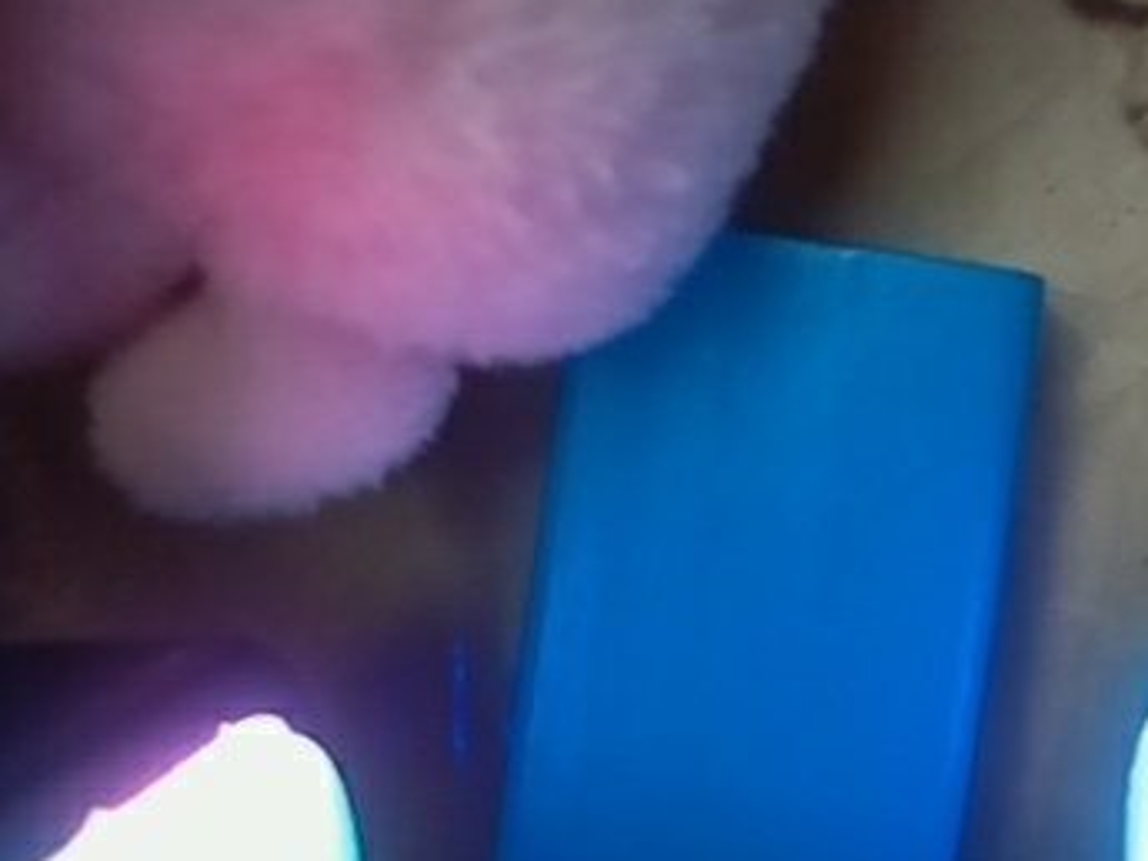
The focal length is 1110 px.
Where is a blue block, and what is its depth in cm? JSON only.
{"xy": [789, 458], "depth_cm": 8.9}
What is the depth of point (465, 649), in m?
0.107
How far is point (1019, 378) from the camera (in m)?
0.087
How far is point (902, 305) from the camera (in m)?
0.088
